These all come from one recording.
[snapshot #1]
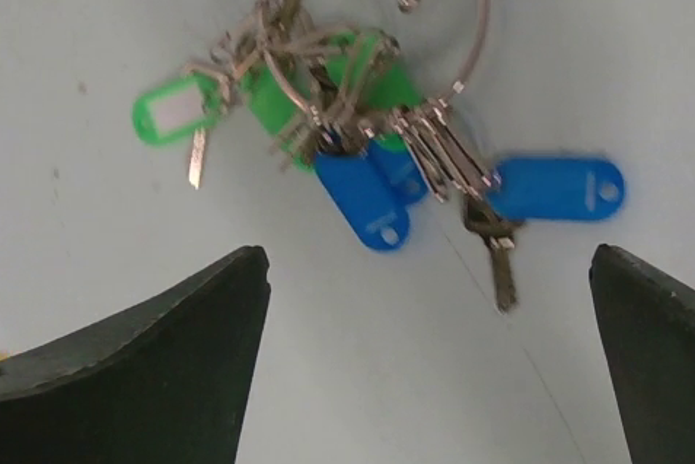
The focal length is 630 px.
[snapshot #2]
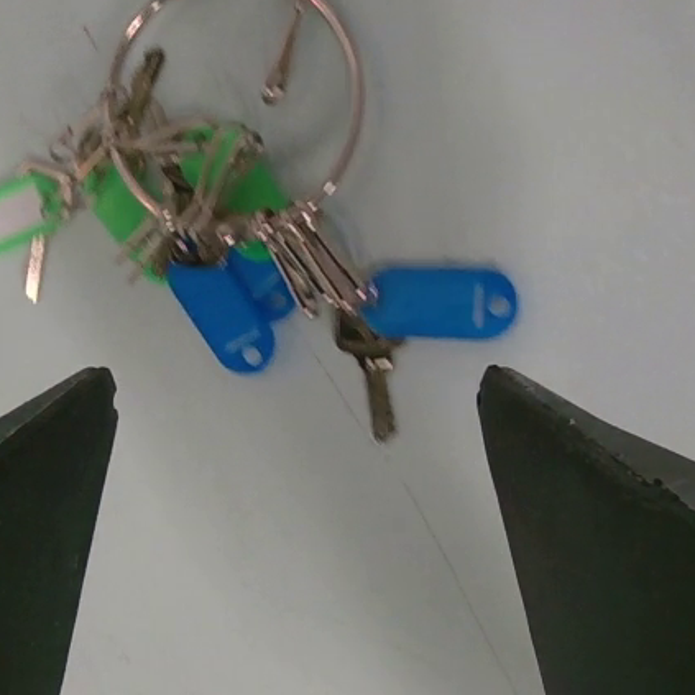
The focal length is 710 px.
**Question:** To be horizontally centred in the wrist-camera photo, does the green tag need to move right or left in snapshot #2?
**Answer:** right

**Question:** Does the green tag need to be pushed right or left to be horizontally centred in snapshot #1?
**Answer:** right

